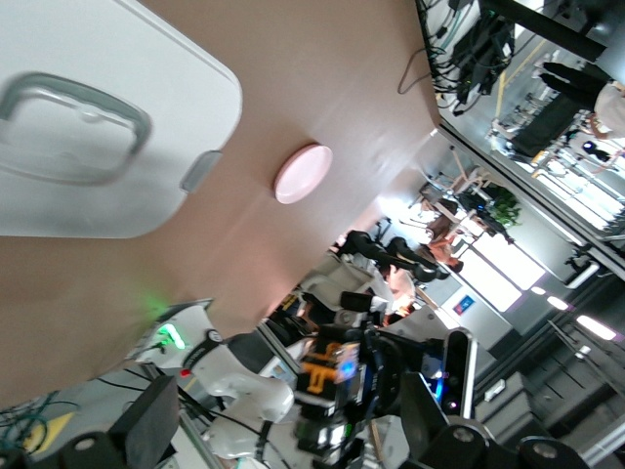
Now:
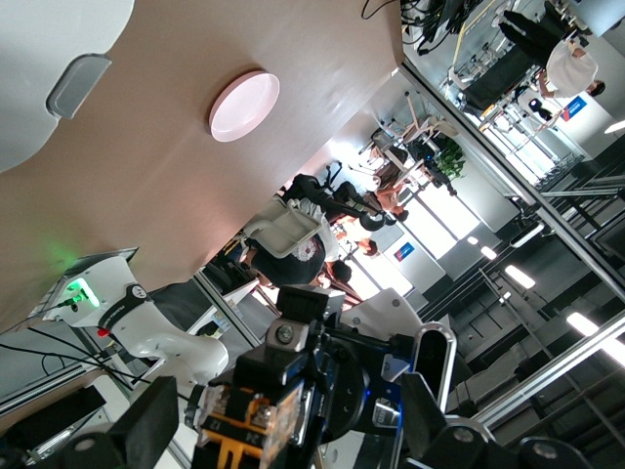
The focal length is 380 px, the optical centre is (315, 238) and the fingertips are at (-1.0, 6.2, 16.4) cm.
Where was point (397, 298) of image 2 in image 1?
[432, 313]
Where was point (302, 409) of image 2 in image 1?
[358, 376]
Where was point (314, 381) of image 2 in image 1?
[367, 358]
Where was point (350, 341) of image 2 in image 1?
[394, 340]
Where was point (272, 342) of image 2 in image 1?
[338, 321]
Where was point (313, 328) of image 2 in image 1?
[364, 317]
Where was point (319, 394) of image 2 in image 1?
[371, 371]
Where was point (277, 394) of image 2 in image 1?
[343, 342]
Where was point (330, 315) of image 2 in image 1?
[376, 310]
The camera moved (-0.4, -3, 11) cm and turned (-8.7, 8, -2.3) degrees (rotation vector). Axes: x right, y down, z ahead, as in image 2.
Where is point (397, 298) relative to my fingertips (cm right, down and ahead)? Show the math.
In image 1: (432, 313)
Lens distortion: small
Without the rotation = (432, 313) rotated by (8.7, -8, 2.3) degrees = (373, 256)
Parallax in y = 256 - 298 = -42 px
Pixels from centre = 256 - 238 = 18 px
Depth = (focal length * move down - pixels from centre * move ahead) / parallax = (380 * (-3) - 18 * 11) / (-42) = (-1140 - 198) / (-42) = -1338 / (-42) = 31.9 cm
Right of the camera = (x - centre x) * depth / focal length = (397 - 315) * 31.9 / 380 = 6.9 cm
Down from the camera = (y - centre y) * depth / focal length = (298 - 238) * 31.9 / 380 = 5.0 cm
Offset = (right, down, depth) - fingertips = (6.9, 5.0, 31.9) - (-1.0, 6.2, 16.4) = (7.9, -1.2, 15.5) cm
Between the fingers? no
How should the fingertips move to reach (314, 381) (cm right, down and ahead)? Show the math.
In image 1: (367, 358)
Lens distortion: small
Without the rotation = (367, 358) rotated by (8.7, -8, 2.3) degrees = (309, 297)
Parallax in y = 297 - 381 = -84 px
Pixels from centre = 297 - 238 = 59 px
Depth = (focal length * move down - pixels from centre * move ahead) / parallax = (380 * (-3) - 59 * 11) / (-84) = (-1140 - 649) / (-84) = -1789 / (-84) = 21.3 cm
Right of the camera = (x - centre x) * depth / focal length = (314 - 315) * 21.3 / 380 = -0.1 cm
Down from the camera = (y - centre y) * depth / focal length = (381 - 238) * 21.3 / 380 = 8.0 cm
Offset = (right, down, depth) - fingertips = (-0.1, 8.0, 21.3) - (-1.0, 6.2, 16.4) = (0.9, 1.8, 4.9) cm
Between the fingers? no
